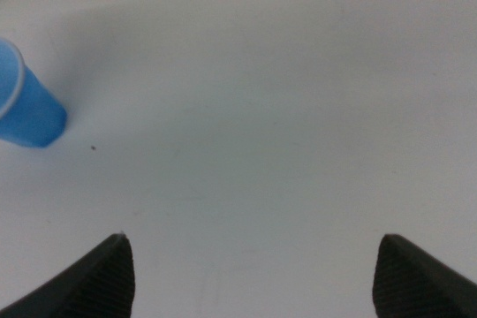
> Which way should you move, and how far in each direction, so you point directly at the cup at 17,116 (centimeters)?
15.9 centimetres left / 0.3 centimetres up
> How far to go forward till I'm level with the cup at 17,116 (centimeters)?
17.5 centimetres
